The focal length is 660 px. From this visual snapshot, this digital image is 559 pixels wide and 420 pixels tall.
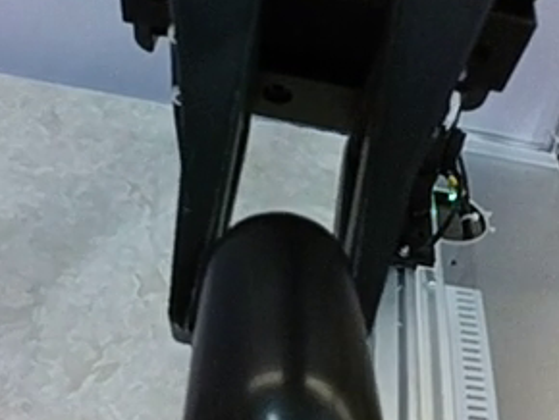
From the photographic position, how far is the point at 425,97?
119mm

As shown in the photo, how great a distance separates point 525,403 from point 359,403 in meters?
0.527

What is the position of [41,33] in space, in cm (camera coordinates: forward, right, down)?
(89.2, -35.0, -25.2)

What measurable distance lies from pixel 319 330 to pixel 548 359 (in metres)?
0.573

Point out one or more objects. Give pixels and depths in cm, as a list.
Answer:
- black charging case [280, 419]: 7.1 cm

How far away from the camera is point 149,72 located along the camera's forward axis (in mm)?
910

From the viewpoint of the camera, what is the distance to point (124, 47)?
891mm

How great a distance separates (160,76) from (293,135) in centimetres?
22.0

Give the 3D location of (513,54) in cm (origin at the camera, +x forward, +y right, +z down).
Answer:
(15.6, 6.0, -3.8)

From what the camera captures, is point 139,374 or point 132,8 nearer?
point 132,8

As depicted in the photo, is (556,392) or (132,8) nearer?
(132,8)

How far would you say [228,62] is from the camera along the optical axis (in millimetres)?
116

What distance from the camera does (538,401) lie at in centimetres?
54.0

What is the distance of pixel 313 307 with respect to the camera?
0.285 ft

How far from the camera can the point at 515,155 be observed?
87.8 cm

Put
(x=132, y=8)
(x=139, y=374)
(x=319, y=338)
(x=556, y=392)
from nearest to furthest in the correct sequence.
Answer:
1. (x=319, y=338)
2. (x=132, y=8)
3. (x=139, y=374)
4. (x=556, y=392)

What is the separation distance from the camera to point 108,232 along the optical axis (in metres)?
0.647

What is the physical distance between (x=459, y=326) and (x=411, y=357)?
6.6 centimetres
